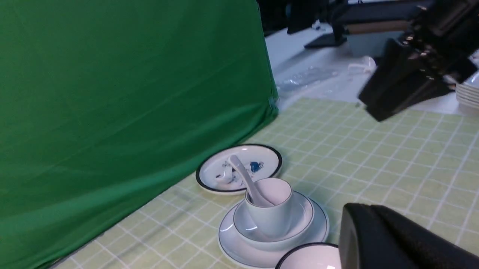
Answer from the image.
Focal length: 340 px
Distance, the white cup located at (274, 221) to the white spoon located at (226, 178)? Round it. Just about 23 cm.
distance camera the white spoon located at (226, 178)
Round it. Its depth is about 71 cm.
